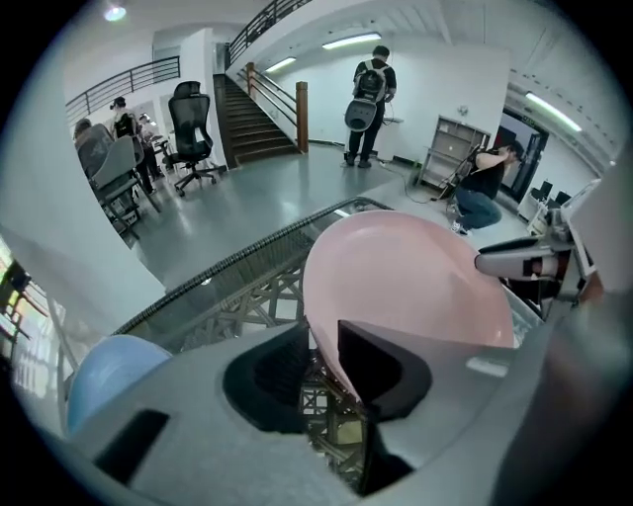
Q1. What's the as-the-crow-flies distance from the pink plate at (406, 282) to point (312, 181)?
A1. The distance separating the pink plate at (406, 282) and point (312, 181) is roughly 1.52 m.

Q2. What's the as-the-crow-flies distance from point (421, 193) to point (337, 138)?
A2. The distance separating point (421, 193) and point (337, 138) is roughly 2.45 m.

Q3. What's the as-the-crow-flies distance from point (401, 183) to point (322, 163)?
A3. The distance separating point (401, 183) and point (322, 163) is roughly 1.12 m.

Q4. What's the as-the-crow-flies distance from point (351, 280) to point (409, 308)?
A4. The distance separating point (351, 280) and point (409, 308) is roughly 0.07 m.

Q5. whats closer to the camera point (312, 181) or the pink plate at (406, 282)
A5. Between point (312, 181) and the pink plate at (406, 282), the lens is nearest to the pink plate at (406, 282).

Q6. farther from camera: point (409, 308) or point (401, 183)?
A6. Between point (409, 308) and point (401, 183), the more distant from the lens is point (401, 183).

